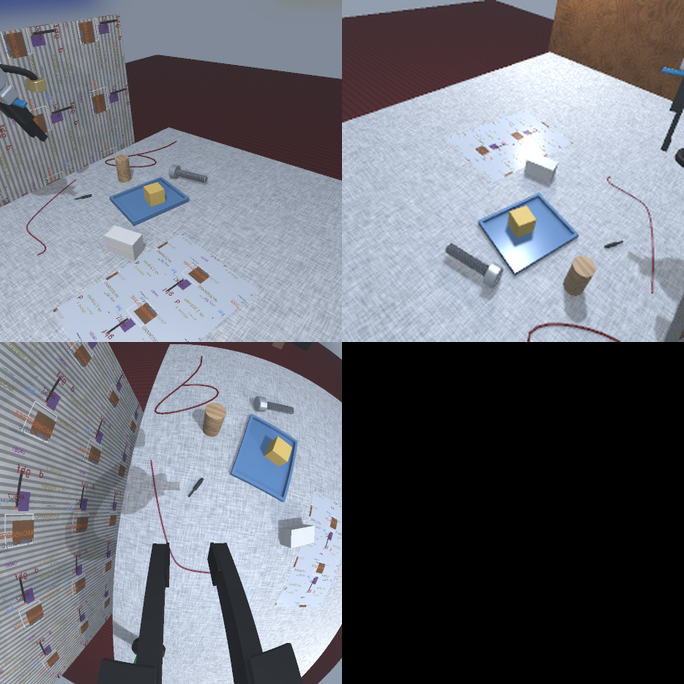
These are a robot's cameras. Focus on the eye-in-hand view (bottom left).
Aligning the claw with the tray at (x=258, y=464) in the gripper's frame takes 6 in to the right and 1 in up.
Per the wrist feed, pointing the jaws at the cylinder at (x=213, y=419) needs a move up.
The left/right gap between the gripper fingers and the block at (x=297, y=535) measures 9 in to the right.
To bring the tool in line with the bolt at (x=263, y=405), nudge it right.
